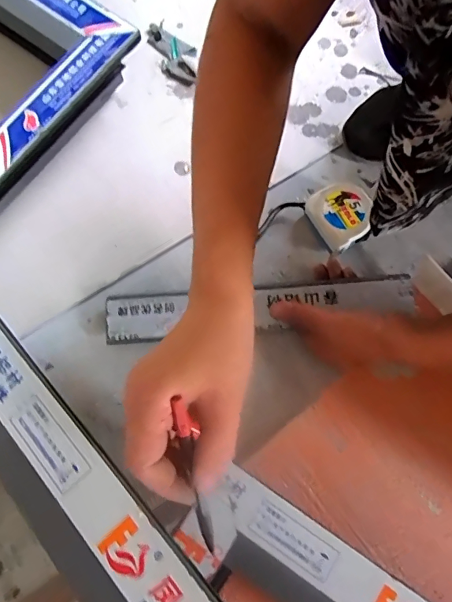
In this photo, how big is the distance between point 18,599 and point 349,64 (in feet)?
2.245

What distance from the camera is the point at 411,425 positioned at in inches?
17.33

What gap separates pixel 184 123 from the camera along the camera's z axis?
1.730ft

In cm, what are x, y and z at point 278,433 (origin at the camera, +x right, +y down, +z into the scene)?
(5.2, 13.0, 42.6)

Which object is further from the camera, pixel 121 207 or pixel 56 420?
pixel 121 207

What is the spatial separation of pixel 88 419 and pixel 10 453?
85mm

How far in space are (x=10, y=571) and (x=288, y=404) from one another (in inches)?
12.16

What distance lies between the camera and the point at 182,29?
556 mm

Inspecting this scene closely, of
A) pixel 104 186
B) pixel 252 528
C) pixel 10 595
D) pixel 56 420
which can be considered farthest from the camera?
pixel 104 186

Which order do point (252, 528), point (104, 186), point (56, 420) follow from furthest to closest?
point (104, 186), point (252, 528), point (56, 420)

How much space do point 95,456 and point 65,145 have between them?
1.232ft

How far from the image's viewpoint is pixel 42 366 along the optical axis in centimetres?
45.8

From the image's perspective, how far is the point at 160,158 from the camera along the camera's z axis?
1.695ft

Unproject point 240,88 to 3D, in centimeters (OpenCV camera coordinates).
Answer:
(1.0, -14.6, 29.7)

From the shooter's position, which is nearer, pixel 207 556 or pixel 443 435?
pixel 207 556

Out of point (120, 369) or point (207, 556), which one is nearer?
point (207, 556)

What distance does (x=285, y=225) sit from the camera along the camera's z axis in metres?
0.496

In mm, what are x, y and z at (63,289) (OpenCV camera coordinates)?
(-178, -13, 474)

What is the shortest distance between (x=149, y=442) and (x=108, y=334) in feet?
0.736

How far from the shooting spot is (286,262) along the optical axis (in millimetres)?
491

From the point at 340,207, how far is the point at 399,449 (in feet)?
0.840

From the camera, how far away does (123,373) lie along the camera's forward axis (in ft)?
1.482

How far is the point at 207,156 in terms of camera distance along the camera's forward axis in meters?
0.305
